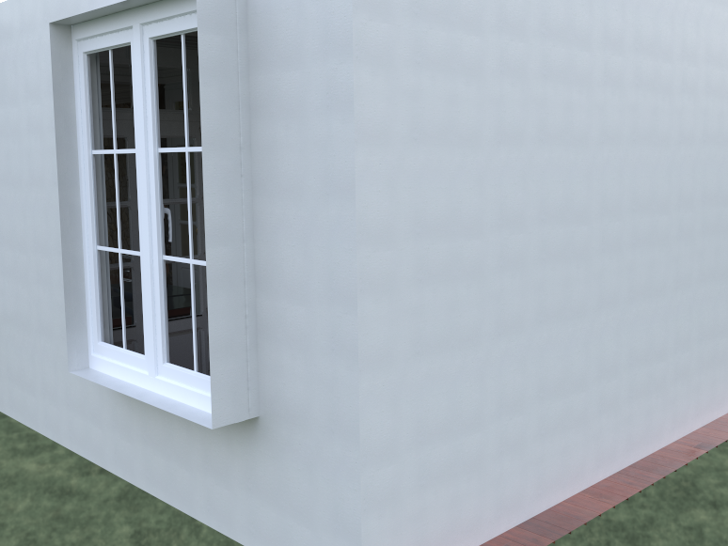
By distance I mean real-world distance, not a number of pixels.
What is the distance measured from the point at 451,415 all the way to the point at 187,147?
70.8 inches

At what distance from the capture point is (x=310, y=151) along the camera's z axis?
3515 millimetres

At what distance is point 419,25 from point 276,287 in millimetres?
1317

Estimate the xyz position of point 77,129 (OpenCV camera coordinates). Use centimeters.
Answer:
(-164, -83, 478)

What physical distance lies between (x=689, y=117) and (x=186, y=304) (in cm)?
378

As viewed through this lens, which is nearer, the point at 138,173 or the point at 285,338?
the point at 285,338

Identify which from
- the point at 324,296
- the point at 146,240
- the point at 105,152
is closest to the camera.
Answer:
the point at 324,296

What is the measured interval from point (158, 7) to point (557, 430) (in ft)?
9.85

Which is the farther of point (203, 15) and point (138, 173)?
point (138, 173)

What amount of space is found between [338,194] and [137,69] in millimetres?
1496

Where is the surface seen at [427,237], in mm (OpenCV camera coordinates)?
(280, -158, 3660)

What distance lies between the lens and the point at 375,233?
3.44 m

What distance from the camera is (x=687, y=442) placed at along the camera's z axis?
5488mm

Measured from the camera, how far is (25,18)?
215 inches

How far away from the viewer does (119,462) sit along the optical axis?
16.8 feet

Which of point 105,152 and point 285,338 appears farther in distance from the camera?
point 105,152

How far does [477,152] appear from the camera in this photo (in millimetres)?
3846

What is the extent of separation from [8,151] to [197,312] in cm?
175

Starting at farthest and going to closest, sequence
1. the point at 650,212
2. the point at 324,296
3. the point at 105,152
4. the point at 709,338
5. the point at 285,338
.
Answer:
the point at 709,338 → the point at 650,212 → the point at 105,152 → the point at 285,338 → the point at 324,296

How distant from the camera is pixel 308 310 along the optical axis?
11.9ft

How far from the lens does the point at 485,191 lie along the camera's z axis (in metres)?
3.91

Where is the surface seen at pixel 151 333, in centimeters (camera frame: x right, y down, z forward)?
(-111, 31, 439)

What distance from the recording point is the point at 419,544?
3.80 m
